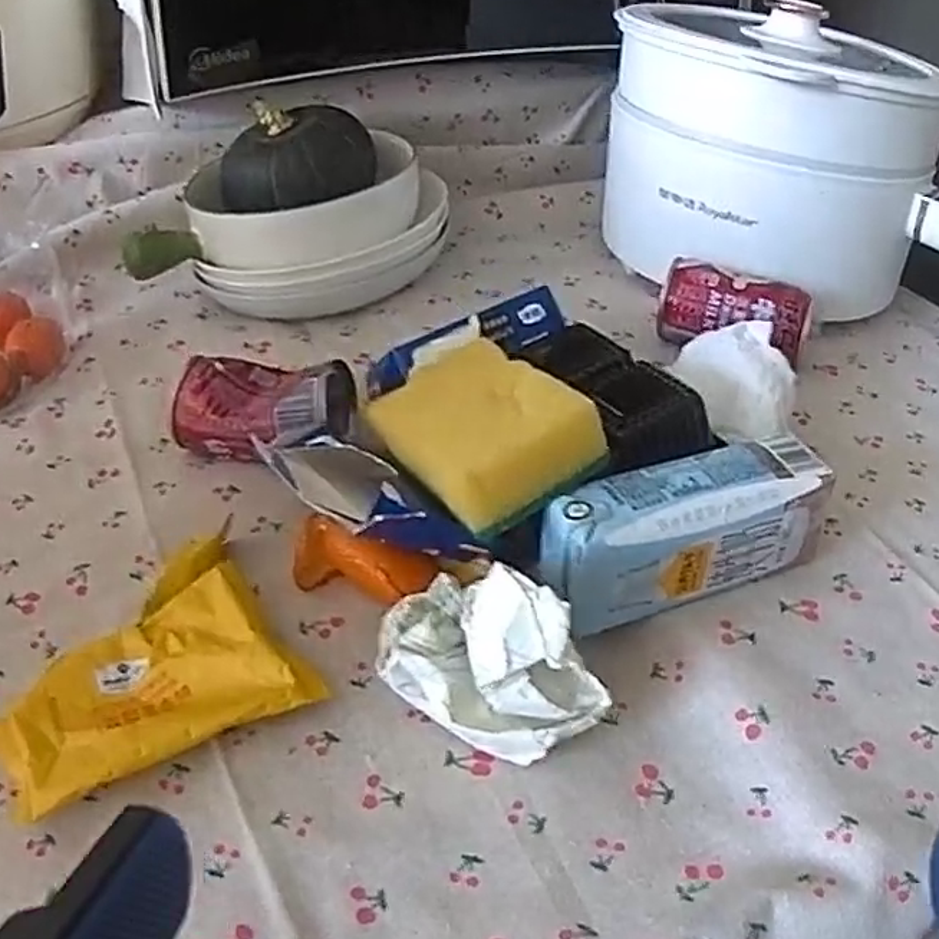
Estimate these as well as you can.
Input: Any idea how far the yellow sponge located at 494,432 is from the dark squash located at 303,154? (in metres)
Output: 0.277 metres.
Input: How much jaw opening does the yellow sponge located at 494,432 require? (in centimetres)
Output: 6.6 centimetres.
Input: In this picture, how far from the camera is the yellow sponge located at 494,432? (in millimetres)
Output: 319 millimetres.
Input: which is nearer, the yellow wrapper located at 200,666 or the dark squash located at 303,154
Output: The yellow wrapper.
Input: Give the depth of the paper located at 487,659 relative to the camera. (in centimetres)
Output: 28.4 centimetres.
